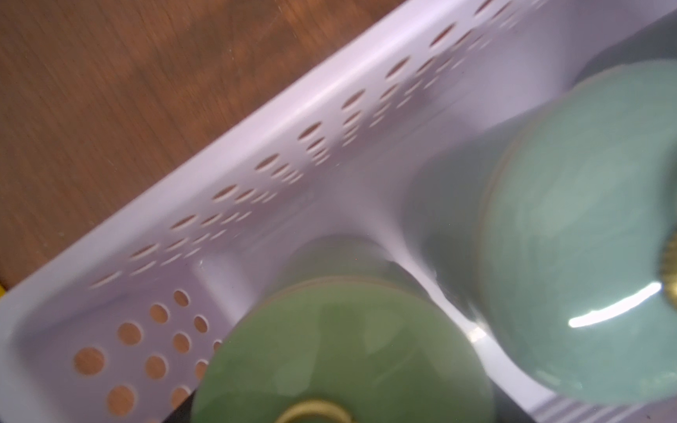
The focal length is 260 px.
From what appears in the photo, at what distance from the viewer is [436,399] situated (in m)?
0.057

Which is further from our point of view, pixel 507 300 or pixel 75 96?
pixel 75 96

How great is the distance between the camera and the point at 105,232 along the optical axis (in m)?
0.069

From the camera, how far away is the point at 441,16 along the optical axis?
0.213 feet

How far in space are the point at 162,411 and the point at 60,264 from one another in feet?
0.204

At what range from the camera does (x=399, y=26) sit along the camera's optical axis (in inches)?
2.53

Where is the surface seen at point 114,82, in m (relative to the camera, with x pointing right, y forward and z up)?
(-0.116, 0.144, 0.062)

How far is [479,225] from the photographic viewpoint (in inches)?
2.46

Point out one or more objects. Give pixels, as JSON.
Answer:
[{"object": "green tea canister", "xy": [343, 369]}]

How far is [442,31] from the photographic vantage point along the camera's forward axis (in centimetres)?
7.3

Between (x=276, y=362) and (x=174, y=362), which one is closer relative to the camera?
(x=276, y=362)

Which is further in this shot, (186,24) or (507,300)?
(186,24)

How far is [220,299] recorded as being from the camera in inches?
5.92

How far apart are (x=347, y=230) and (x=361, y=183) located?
0.026 metres

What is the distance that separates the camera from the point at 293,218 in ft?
0.480

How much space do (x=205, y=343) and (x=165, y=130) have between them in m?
0.106

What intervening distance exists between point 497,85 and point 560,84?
3.4 centimetres

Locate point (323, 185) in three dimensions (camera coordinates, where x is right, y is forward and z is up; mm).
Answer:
(-8, 145, 13)
